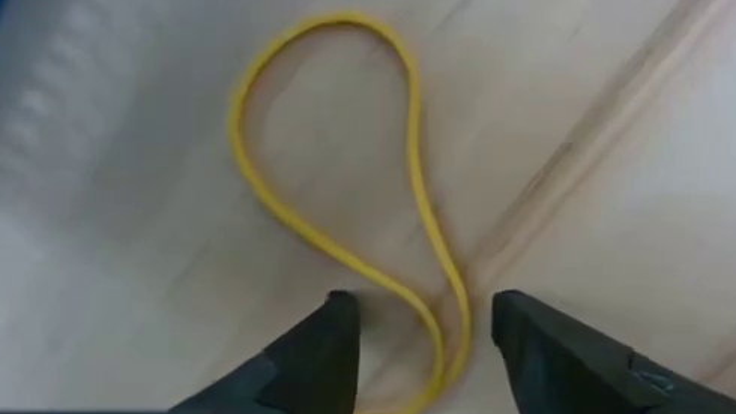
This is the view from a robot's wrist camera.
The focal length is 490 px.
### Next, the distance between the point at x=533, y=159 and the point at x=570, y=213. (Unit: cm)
About 1.4 cm

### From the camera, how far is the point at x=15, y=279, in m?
About 0.114 m

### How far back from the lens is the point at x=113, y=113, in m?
About 0.104 m

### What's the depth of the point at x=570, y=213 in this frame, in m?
About 0.099 m

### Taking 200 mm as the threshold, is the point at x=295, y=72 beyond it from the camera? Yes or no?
No

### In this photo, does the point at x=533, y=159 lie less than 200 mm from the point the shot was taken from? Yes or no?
Yes

